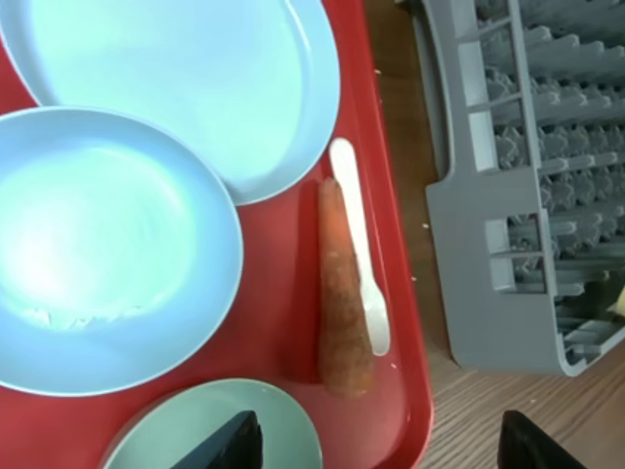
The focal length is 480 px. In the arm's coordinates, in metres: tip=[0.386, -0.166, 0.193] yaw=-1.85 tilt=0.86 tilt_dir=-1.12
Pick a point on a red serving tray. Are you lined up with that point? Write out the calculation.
Red serving tray: pixel (9, 446)
Where the gripper would land if lowered vertically: (148, 356)
Gap right in the picture ≈ -0.048 m
Gap up in the picture ≈ -0.041 m
Picture right, in the arm's axes = (cos(yaw), sin(yaw)) = (cos(-1.85), sin(-1.85)) = (-0.276, -0.961)
Picture up, in the arm's axes = (-sin(yaw), cos(yaw)) = (0.961, -0.276)
Move = gap right × picture right + gap up × picture up = -0.048 × (-0.276, -0.961) + (-0.041) × (0.961, -0.276) = (-0.026, 0.057) m
Target = tip + move = (0.386, -0.166) + (-0.026, 0.057) = (0.360, -0.109) m
Length of the move = √((-0.026)² + 0.057²) = 0.063 m
Lined up (within 0.02 m)? 0.063 ≥ 0.02, so no
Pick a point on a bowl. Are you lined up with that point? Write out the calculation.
Bowl: pixel (78, 240)
Where the gripper would land if lowered vertically: (148, 356)
Gap right in the picture ≈ -0.027 m
Gap up in the picture ≈ 0.055 m
Picture right, in the arm's axes = (cos(yaw), sin(yaw)) = (cos(-1.85), sin(-1.85)) = (-0.276, -0.961)
Picture up, in the arm's axes = (-sin(yaw), cos(yaw)) = (0.961, -0.276)
Move = gap right × picture right + gap up × picture up = -0.027 × (-0.276, -0.961) + 0.055 × (0.961, -0.276) = (0.060, 0.011) m
Target = tip + move = (0.386, -0.166) + (0.060, 0.011) = (0.446, -0.155) m
Length of the move = √(0.060² + 0.011²) = 0.061 m
Lined up (within 0.02 m)? 0.061 ≥ 0.02, so no
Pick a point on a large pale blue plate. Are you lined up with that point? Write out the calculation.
Large pale blue plate: pixel (212, 66)
Where the gripper would land if lowered vertically: (148, 356)
Gap right in the picture ≈ 0.036 m
Gap up in the picture ≈ 0.163 m
Picture right, in the arm's axes = (cos(yaw), sin(yaw)) = (cos(-1.85), sin(-1.85)) = (-0.276, -0.961)
Picture up, in the arm's axes = (-sin(yaw), cos(yaw)) = (0.961, -0.276)
Move = gap right × picture right + gap up × picture up = 0.036 × (-0.276, -0.961) + 0.163 × (0.961, -0.276) = (0.147, -0.080) m
Target = tip + move = (0.386, -0.166) + (0.147, -0.080) = (0.533, -0.246) m
Length of the move = √(0.147² + (-0.080)²) = 0.167 m
Lined up (within 0.02 m)? 0.167 ≥ 0.02, so no
